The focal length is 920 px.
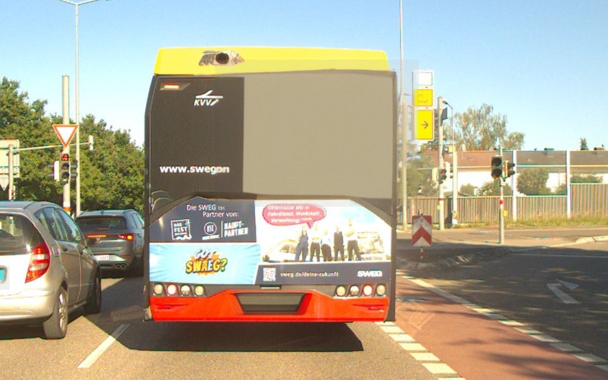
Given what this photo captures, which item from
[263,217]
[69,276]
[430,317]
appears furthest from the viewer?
[430,317]

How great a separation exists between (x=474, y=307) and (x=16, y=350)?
724 centimetres

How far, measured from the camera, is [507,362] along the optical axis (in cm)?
914

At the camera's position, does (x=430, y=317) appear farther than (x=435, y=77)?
No

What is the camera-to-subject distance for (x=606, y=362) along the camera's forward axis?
30.4 feet

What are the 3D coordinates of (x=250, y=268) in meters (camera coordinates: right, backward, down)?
(-0.52, -8.99, 0.74)

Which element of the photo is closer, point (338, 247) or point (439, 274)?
point (338, 247)

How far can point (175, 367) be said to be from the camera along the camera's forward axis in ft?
28.4

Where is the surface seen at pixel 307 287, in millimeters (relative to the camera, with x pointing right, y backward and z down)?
(29, -9075, 922)

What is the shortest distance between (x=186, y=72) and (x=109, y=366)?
111 inches

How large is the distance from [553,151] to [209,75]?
60031mm

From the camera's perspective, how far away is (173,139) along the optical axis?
901 cm

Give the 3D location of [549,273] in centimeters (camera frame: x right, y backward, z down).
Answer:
(561, -2106, 182)

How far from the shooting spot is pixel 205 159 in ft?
29.5

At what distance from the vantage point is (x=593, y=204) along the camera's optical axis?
218 ft

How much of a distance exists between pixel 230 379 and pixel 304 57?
3099mm

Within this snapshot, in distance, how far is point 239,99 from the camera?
8.97m

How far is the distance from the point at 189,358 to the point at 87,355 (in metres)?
1.08

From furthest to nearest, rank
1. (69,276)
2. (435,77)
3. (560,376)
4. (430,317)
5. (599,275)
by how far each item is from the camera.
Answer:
(435,77) > (599,275) > (430,317) > (69,276) > (560,376)

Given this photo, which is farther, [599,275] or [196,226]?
[599,275]

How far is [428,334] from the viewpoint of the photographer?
11.2m

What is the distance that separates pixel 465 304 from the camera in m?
14.7

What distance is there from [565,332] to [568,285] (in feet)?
22.5
